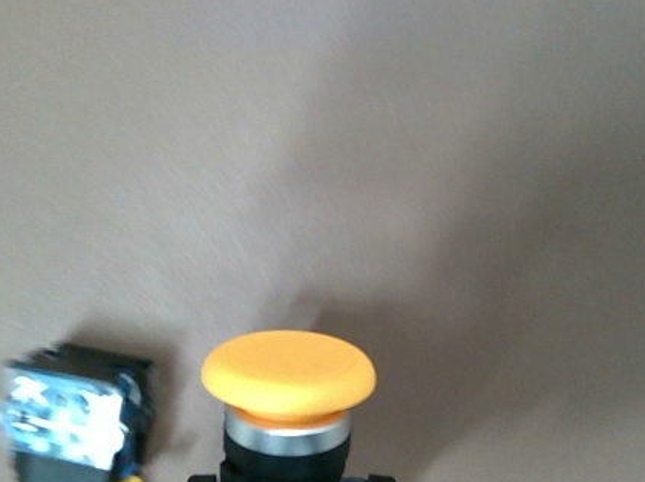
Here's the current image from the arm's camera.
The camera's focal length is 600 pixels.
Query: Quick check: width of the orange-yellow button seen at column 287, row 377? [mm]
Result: roughly 37mm
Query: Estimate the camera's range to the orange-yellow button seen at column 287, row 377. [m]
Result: roughly 0.122m
